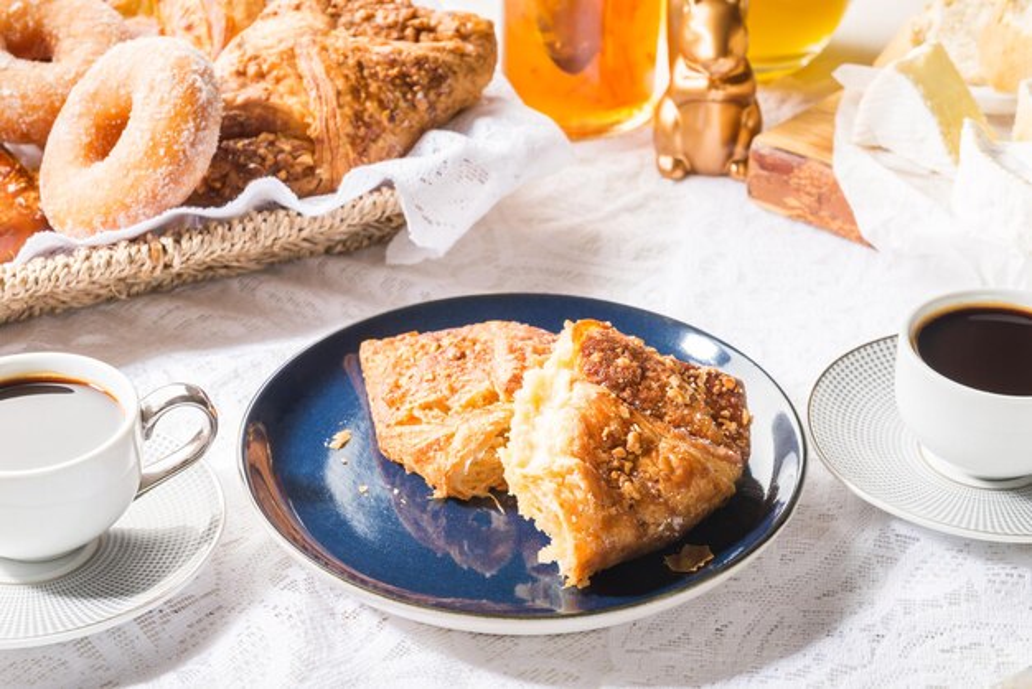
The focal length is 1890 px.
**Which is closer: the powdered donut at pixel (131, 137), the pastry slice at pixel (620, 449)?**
The pastry slice.

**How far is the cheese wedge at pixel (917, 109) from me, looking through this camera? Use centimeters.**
88.1 centimeters.

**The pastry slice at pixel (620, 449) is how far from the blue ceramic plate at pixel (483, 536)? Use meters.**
0.062 meters.

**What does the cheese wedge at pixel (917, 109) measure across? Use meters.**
0.048 meters.

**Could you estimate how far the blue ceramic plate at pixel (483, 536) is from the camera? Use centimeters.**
68.0 centimeters.

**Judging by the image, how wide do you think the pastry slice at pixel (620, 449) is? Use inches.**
3.1 inches.

